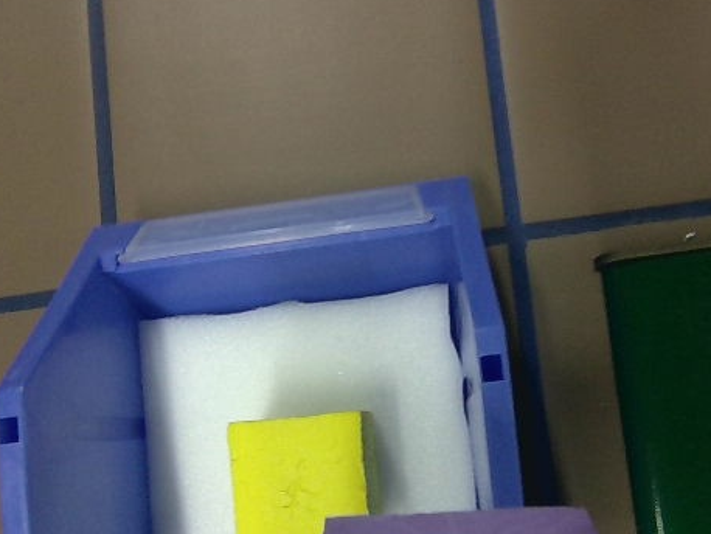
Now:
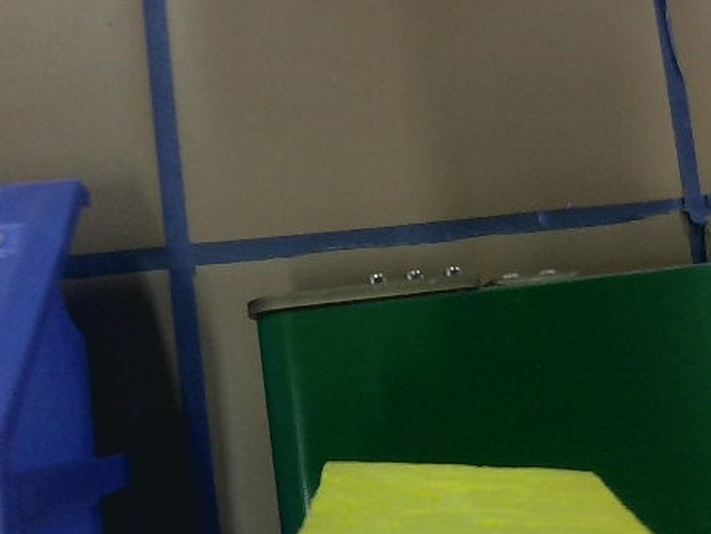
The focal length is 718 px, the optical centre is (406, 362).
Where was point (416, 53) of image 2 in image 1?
[693, 67]
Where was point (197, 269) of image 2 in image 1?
[528, 242]
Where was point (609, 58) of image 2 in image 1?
out of view
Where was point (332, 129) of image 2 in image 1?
[628, 131]
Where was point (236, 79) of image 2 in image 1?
[553, 99]
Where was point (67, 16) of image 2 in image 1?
[430, 63]
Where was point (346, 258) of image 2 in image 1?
[642, 229]
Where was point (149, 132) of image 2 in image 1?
[491, 143]
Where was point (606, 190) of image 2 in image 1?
out of view
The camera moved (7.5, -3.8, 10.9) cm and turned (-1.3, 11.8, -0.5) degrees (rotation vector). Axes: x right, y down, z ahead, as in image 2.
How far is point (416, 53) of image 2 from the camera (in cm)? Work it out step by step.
In image 1: (693, 67)
Lens distortion: small
Corrected for the turn = (693, 67) rotated by (1.3, -11.8, 0.5) degrees = (537, 67)
Shift in x = 537 - 416 = 121 px
Pixels from centre = 537 - 406 = 131 px
Depth = (focal length * move right - pixels from centre * move ahead) / shift = (718 * 7.5 - 131 * 10.9) / 121 = (5385 - 1427.9) / 121 = 3957.1 / 121 = 32.7 cm
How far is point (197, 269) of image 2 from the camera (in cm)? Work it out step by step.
In image 1: (528, 242)
Lens distortion: small
Corrected for the turn = (528, 242) rotated by (1.3, -11.8, 0.5) degrees = (380, 227)
Shift in x = 380 - 197 = 183 px
Pixels from centre = 380 - 406 = -26 px
Depth = (focal length * move right - pixels from centre * move ahead) / shift = (718 * 7.5 - (-26) * 10.9) / 183 = (5385 - (-283.4)) / 183 = 5668.4 / 183 = 31.0 cm
